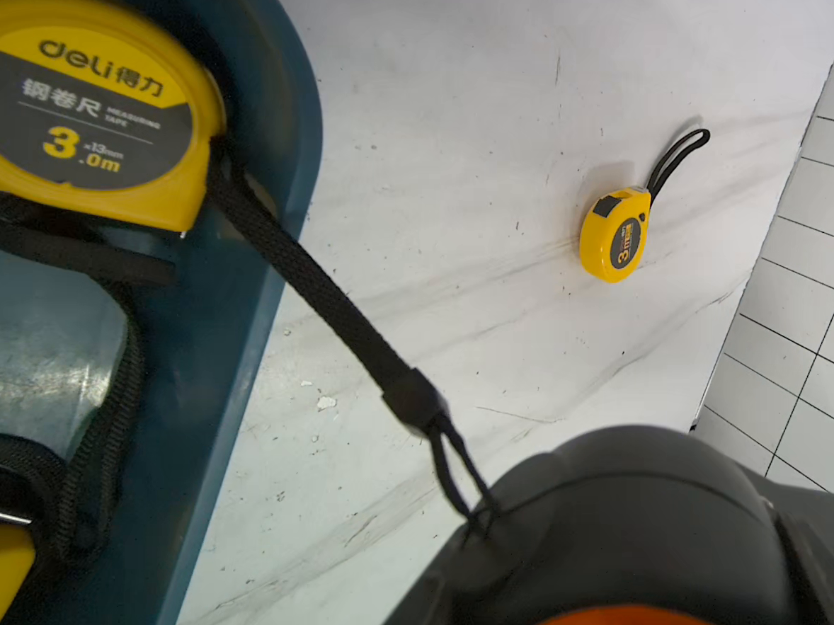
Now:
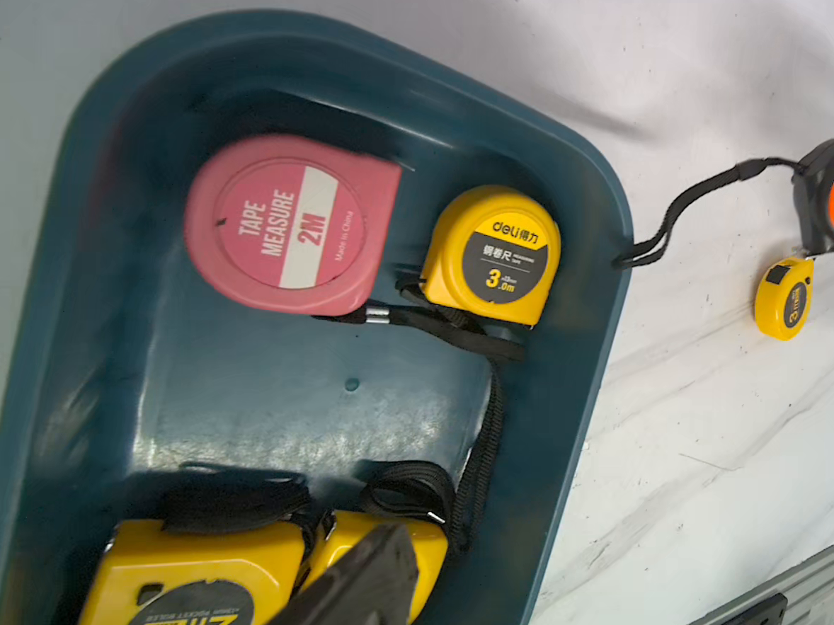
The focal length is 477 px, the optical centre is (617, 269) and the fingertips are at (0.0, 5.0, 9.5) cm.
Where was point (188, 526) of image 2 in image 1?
out of view
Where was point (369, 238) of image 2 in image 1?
out of view
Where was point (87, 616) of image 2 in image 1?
out of view
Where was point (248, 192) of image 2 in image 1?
out of view
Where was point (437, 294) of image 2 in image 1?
out of view
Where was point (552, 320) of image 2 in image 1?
[211, 227]
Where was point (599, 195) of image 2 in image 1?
[265, 30]
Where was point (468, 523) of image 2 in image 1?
[91, 517]
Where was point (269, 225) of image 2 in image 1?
out of view
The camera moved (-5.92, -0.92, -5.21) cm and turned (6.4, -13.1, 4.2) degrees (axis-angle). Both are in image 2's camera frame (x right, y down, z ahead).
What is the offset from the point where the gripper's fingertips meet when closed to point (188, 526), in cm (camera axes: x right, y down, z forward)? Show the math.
Match in image 1: out of view, so can't triangulate
Estimated depth ≈ 16.8 cm
Right of the camera ≈ -15.2 cm
Down from the camera ≈ 8.5 cm
Offset = (right, down, depth) - fingertips = (-15.2, 8.5, 16.8) - (0.0, 5.0, 9.5) = (-15.2, 3.5, 7.3) cm
If I closed now, would that point be between the fingertips? no
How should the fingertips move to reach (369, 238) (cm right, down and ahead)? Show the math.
Match in image 1: out of view, so can't triangulate
Estimated depth ≈ 17.7 cm
Right of the camera = (x - centre x) * depth / focal length = (369 - 617) * 17.7 / 477 = -9.2 cm
Down from the camera = (y - centre y) * depth / focal length = (238 - 269) * 17.7 / 477 = -1.2 cm
Offset = (right, down, depth) - fingertips = (-9.2, -1.2, 17.7) - (0.0, 5.0, 9.5) = (-9.2, -6.2, 8.2) cm
If I closed now, would that point be between the fingertips? no
